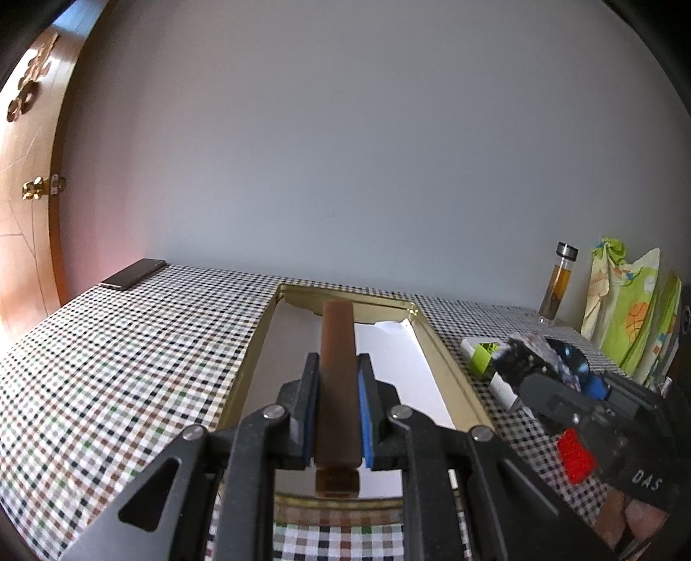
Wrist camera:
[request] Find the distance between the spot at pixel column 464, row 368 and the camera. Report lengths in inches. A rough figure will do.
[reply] 12 inches
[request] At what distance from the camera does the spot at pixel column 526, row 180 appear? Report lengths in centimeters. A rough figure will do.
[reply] 48 centimeters
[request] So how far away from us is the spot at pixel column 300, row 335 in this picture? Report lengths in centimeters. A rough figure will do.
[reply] 32 centimeters
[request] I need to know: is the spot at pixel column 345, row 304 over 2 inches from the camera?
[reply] yep
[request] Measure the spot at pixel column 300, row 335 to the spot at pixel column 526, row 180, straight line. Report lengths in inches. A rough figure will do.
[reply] 25 inches
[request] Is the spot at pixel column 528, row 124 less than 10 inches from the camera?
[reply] nope
